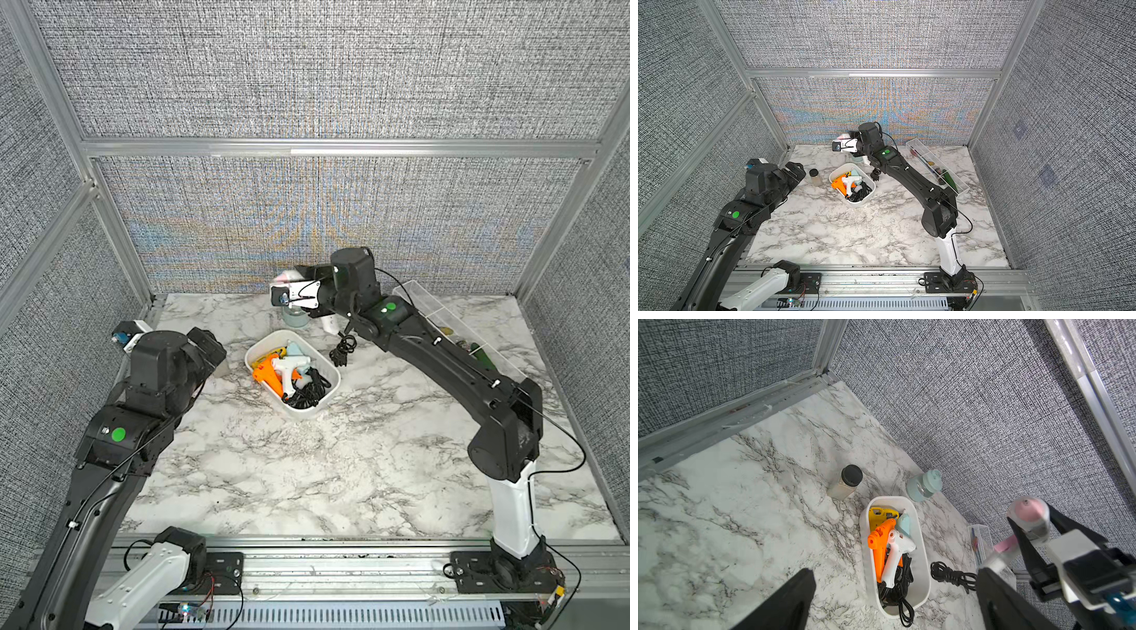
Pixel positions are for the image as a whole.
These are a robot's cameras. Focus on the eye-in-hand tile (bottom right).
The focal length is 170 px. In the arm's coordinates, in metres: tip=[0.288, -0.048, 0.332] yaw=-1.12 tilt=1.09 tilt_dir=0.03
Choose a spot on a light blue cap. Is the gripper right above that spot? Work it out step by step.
Light blue cap: pixel (934, 481)
Spot straight below the gripper: (785, 574)
Offset right in the image ≈ 0.323 m
Offset up in the image ≈ 0.230 m
Image right, in the arm's axes = (cos(yaw), sin(yaw)) = (cos(-1.12), sin(-1.12)) = (0.436, -0.900)
Image up, in the arm's axes = (-sin(yaw), cos(yaw)) = (0.900, 0.436)
Move = offset right × image right + offset up × image up = 0.323 × (0.436, -0.900) + 0.230 × (0.900, 0.436) = (0.348, -0.190) m
New position = tip + move = (0.288, -0.048) + (0.348, -0.190) = (0.636, -0.238) m
Distance to move = √(0.348² + (-0.190)²) = 0.396 m
Lined up (within 0.02 m)? 0.396 ≥ 0.02, so no
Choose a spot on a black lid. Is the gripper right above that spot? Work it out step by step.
Black lid: pixel (848, 480)
Spot straight below the gripper: (785, 574)
Offset right in the image ≈ 0.059 m
Offset up in the image ≈ 0.159 m
Image right, in the arm's axes = (cos(yaw), sin(yaw)) = (cos(-1.12), sin(-1.12)) = (0.436, -0.900)
Image up, in the arm's axes = (-sin(yaw), cos(yaw)) = (0.900, 0.436)
Move = offset right × image right + offset up × image up = 0.059 × (0.436, -0.900) + 0.159 × (0.900, 0.436) = (0.169, 0.016) m
New position = tip + move = (0.288, -0.048) + (0.169, 0.016) = (0.457, -0.032) m
Distance to move = √(0.169² + 0.016²) = 0.170 m
Lined up (within 0.02 m)? 0.170 ≥ 0.02, so no
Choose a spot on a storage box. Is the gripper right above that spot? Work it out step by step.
Storage box: pixel (923, 561)
Spot straight below the gripper: (785, 574)
Offset right in the image ≈ 0.309 m
Offset up in the image ≈ 0.025 m
Image right, in the arm's axes = (cos(yaw), sin(yaw)) = (cos(-1.12), sin(-1.12)) = (0.436, -0.900)
Image up, in the arm's axes = (-sin(yaw), cos(yaw)) = (0.900, 0.436)
Move = offset right × image right + offset up × image up = 0.309 × (0.436, -0.900) + 0.025 × (0.900, 0.436) = (0.157, -0.267) m
New position = tip + move = (0.288, -0.048) + (0.157, -0.267) = (0.445, -0.315) m
Distance to move = √(0.157² + (-0.267)²) = 0.310 m
Lined up (within 0.02 m)? 0.310 ≥ 0.02, so no
